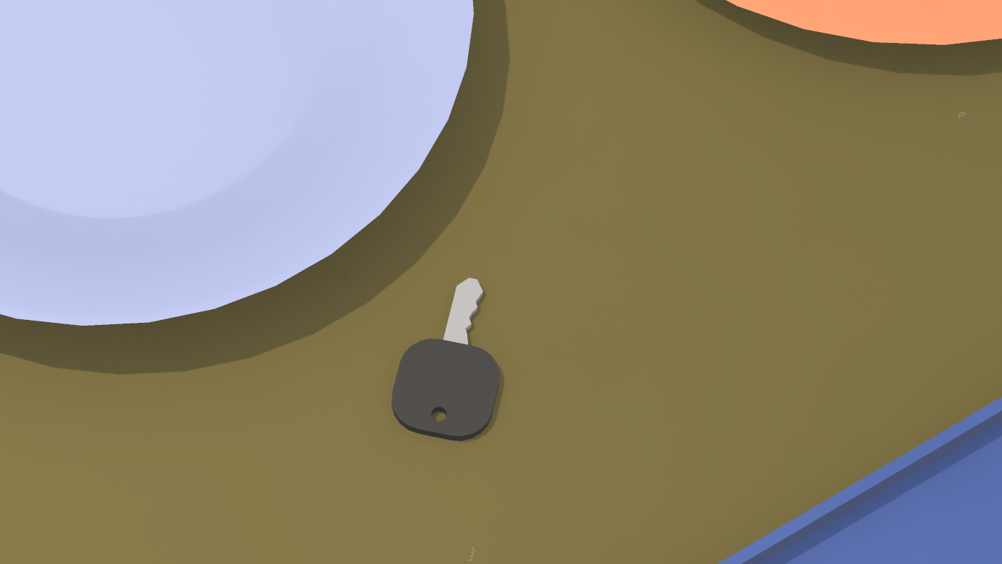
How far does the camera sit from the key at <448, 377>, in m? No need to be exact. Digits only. 0.80
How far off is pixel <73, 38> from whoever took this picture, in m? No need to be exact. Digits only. 0.84
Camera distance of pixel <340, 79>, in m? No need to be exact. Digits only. 0.84
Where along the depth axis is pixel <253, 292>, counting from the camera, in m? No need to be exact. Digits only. 0.79
